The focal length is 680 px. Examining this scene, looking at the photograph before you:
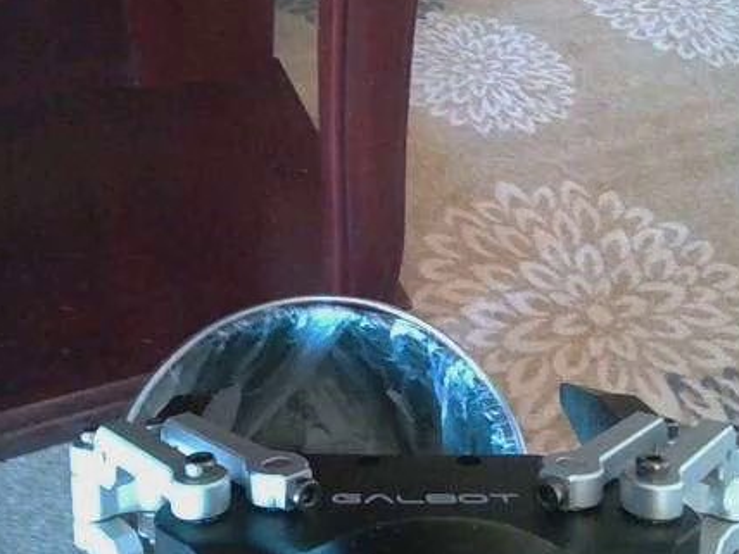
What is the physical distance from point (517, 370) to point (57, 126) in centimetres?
59.4

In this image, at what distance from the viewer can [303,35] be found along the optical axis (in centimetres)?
106.0

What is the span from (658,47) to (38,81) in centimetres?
99.7

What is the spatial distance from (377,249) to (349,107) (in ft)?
0.463

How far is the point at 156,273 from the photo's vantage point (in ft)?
2.223

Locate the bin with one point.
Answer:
(327,382)

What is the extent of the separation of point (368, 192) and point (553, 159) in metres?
0.463

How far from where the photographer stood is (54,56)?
0.779m

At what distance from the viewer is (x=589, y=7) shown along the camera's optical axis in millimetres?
1234

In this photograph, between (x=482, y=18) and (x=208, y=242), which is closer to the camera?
(x=208, y=242)

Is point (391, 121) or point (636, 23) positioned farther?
point (636, 23)

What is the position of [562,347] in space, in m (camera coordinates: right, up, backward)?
(0.212, -0.077, -0.750)

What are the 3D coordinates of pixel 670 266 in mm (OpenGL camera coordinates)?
(377, 13, -843)

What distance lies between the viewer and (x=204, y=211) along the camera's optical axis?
2.410 feet

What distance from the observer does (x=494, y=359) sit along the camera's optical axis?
0.730 meters

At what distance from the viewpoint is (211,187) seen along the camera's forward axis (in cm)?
75.8

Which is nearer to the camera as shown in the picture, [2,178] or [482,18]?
[2,178]

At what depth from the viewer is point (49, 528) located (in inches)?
22.72
